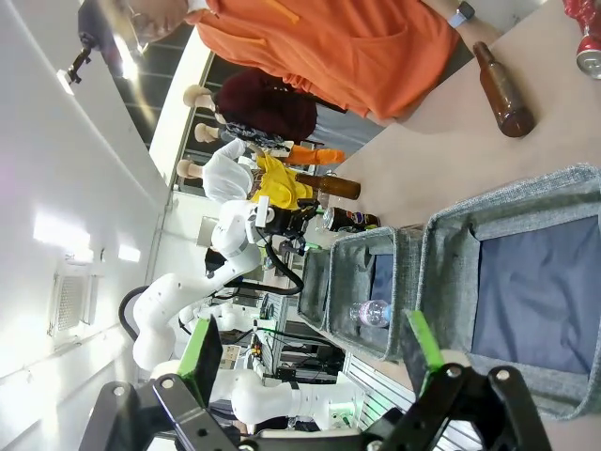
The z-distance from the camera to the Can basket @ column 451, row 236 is 0.46 meters.
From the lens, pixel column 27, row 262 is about 1.84 meters away.
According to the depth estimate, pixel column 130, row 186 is 3.80 meters from the camera.
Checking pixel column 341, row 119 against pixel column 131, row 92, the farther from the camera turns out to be pixel column 131, row 92.
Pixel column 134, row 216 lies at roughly 4.18 meters from the camera.
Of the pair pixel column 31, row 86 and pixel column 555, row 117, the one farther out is pixel column 31, row 86.
